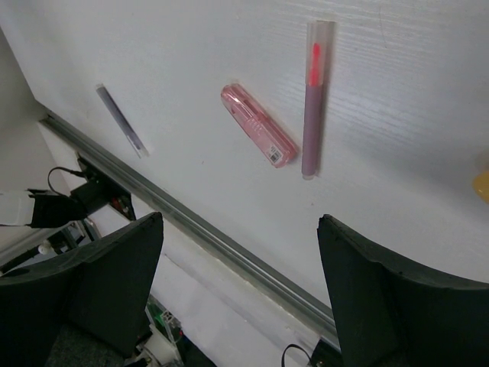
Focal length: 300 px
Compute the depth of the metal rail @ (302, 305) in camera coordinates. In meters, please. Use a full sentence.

From the viewpoint of this photo, the metal rail @ (302, 305) is 0.384 m away.

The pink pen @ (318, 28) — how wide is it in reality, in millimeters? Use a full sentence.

A grasp on the pink pen @ (318, 28) requires a jaw opening of about 13 mm.

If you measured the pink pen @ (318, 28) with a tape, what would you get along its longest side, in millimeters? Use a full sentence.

Based on the photo, the length of the pink pen @ (318, 28) is estimated at 119 mm.

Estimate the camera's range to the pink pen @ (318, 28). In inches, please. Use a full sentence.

The camera is separated from the pink pen @ (318, 28) by 7.3 in.

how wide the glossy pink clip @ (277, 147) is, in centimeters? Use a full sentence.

Side to side, the width of the glossy pink clip @ (277, 147) is about 2.4 cm.

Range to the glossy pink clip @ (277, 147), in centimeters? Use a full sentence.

The distance from the camera to the glossy pink clip @ (277, 147) is 24.9 cm.

